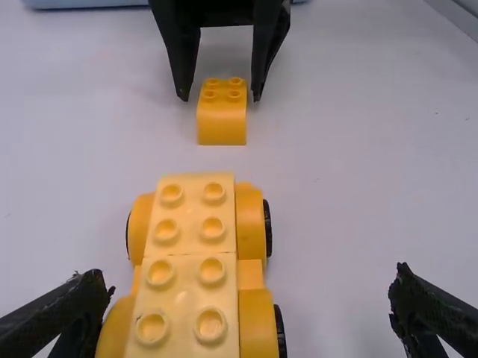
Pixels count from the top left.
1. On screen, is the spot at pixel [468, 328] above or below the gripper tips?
Below
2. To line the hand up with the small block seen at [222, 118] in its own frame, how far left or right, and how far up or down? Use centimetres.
Left by 1.5 centimetres / up by 2.7 centimetres
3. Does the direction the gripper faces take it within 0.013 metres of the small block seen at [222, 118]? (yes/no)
No
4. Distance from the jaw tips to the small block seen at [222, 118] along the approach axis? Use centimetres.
Roughly 11.3 centimetres
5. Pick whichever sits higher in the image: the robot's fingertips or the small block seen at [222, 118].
The small block seen at [222, 118]
